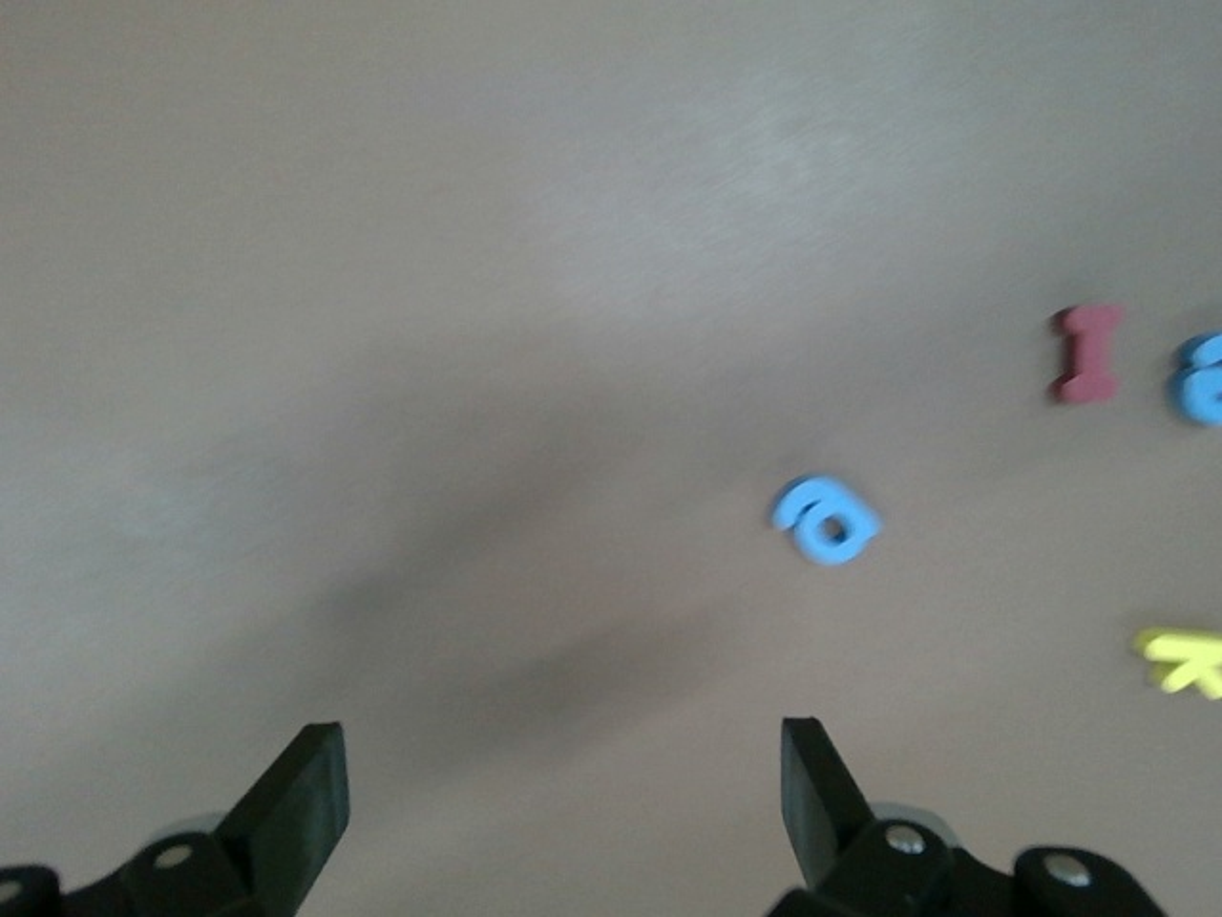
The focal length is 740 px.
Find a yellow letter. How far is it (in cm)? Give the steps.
Position in the image: (1184, 660)
Edge pixels: (1175, 693), (1180, 630)
Apparent span = √((1180 - 1175)² + (693 - 630)²) = 63 px
True span ≈ 2.4 cm
Distance from the camera = focal length × true span / apparent span = 740 × 2.4 / 63 = 28.2 cm
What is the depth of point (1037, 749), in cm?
28.1
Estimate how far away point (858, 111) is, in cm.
23.6
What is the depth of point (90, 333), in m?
0.243
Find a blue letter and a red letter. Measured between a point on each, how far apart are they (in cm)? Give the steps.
Blue letter: at (825, 520), depth ≈ 26.1 cm
Red letter: at (1089, 352), depth ≈ 24.5 cm
Gap across the image ≈ 10.2 cm
Depth gap = 26.1 - 24.5 = 1.6 cm
Total distance = √(gap across the image² + depth gap²) = √(10.2² + 1.6²) = 10.3 cm
